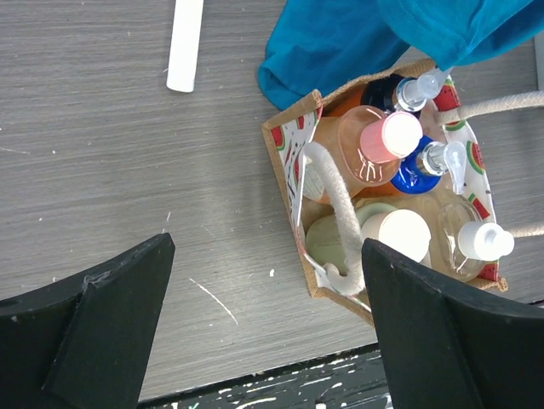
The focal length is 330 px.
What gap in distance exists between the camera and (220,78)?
1.290 feet

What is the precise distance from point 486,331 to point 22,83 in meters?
0.445

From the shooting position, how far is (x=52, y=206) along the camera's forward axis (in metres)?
0.353

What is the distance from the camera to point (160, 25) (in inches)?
14.94

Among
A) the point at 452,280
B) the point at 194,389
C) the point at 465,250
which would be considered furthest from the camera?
the point at 194,389

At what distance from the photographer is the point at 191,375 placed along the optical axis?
38.0cm

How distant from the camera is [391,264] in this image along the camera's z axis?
114 mm

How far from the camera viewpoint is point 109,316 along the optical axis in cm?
9.2

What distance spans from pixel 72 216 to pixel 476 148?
405mm

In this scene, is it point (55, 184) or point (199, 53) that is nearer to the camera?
point (55, 184)

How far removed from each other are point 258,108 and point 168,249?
0.292 metres

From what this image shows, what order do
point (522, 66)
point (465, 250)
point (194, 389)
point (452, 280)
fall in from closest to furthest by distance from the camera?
point (452, 280) < point (465, 250) < point (194, 389) < point (522, 66)

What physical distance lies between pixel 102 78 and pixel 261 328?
33.8 centimetres

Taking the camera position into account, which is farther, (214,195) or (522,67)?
(522,67)

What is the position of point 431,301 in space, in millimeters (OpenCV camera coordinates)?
(42, 25, 87)

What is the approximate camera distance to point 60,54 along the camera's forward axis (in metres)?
0.357

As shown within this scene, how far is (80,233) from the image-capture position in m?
0.358

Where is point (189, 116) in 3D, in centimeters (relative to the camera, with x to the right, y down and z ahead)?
(-9.5, -10.2, 38.5)

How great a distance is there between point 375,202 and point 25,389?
0.931 ft

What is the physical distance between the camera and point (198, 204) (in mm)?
385

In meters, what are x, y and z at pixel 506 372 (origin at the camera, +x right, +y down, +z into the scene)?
(0.044, 0.031, 0.062)

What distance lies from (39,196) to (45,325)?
1.148 ft

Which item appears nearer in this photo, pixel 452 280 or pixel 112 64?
pixel 452 280
